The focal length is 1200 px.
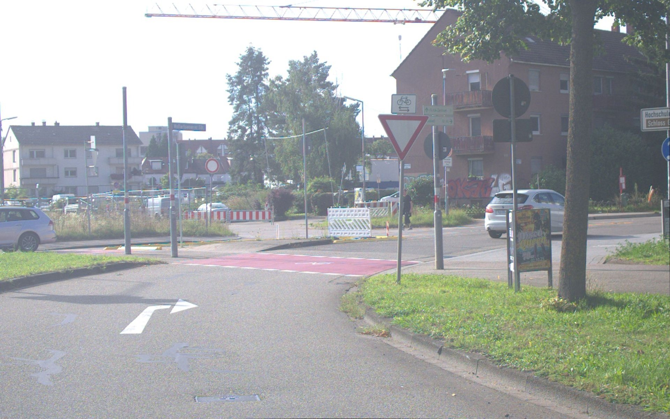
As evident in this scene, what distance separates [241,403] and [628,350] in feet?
11.9

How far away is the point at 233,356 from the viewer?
11708mm

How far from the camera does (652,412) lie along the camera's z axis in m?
7.73

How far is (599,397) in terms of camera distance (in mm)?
8320

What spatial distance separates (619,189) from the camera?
240 feet

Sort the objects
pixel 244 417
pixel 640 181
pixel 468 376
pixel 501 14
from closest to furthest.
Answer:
1. pixel 244 417
2. pixel 468 376
3. pixel 501 14
4. pixel 640 181

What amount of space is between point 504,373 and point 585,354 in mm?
1232

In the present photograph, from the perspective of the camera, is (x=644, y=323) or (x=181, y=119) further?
(x=181, y=119)

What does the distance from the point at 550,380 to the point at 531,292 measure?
8.22 m

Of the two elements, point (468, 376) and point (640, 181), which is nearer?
point (468, 376)

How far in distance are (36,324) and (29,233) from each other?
22.2 metres

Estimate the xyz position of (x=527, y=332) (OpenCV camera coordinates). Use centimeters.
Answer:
(203, 132, 1248)

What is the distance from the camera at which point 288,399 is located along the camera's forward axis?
9261mm

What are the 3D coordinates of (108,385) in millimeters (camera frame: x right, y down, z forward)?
(-1840, 1471, 9811)

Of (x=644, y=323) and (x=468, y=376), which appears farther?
(x=644, y=323)

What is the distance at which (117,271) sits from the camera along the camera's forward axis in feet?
83.1

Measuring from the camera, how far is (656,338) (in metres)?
11.7

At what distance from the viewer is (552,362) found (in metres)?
9.86

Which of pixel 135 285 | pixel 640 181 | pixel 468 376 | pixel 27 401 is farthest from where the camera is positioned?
pixel 640 181

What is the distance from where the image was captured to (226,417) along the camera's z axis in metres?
8.37

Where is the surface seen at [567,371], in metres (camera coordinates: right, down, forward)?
(1.84, 1.29, 9.36)

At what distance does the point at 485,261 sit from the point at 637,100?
180 ft

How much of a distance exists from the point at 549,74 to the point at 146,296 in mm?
60563
